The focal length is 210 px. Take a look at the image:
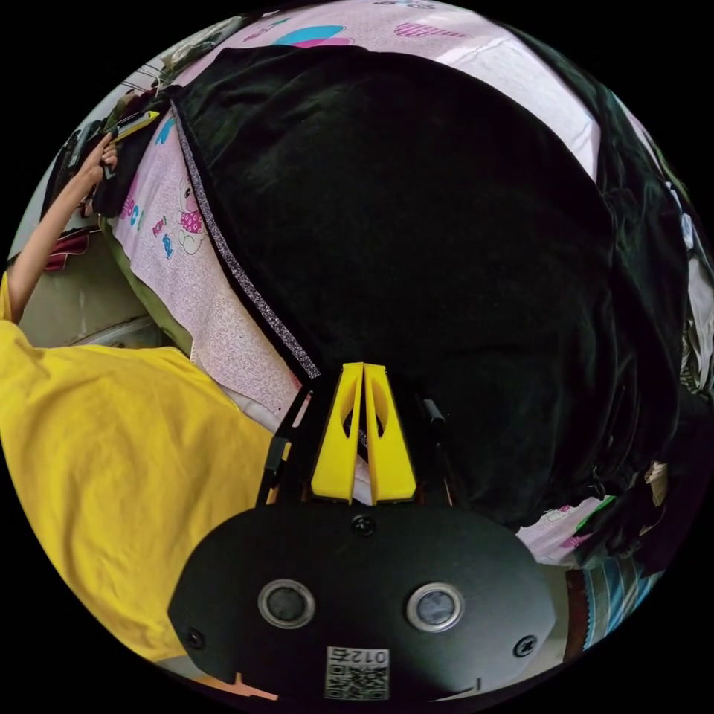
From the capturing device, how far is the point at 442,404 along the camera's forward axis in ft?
0.624

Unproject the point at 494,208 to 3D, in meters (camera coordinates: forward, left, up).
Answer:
(0.115, -0.111, 0.123)

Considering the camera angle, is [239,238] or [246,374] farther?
[246,374]

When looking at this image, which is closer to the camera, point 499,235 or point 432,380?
point 499,235

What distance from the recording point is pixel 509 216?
114mm

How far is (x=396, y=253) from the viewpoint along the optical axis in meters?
0.153

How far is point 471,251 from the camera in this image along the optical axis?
0.447ft

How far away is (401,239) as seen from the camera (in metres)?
0.147

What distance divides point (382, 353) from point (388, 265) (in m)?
0.078

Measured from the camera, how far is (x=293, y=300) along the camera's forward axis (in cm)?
19.0

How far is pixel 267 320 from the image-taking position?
19.0cm

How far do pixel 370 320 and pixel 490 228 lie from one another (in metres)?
0.129

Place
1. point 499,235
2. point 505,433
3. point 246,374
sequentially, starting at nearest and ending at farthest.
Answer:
point 499,235 → point 505,433 → point 246,374

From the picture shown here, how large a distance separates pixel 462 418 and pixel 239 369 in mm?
264

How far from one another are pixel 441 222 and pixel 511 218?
62 millimetres

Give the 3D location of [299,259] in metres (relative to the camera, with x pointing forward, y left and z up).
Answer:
(0.173, 0.051, 0.095)

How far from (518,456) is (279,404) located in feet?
0.993

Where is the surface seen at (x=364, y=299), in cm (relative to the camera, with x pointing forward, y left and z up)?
(17.5, -0.9, 5.6)

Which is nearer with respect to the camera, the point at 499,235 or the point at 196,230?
the point at 499,235

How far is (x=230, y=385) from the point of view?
0.256 meters

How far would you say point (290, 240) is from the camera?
0.546 ft

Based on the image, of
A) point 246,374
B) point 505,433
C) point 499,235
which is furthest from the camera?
point 246,374

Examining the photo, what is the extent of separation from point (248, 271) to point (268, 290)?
0.029 m
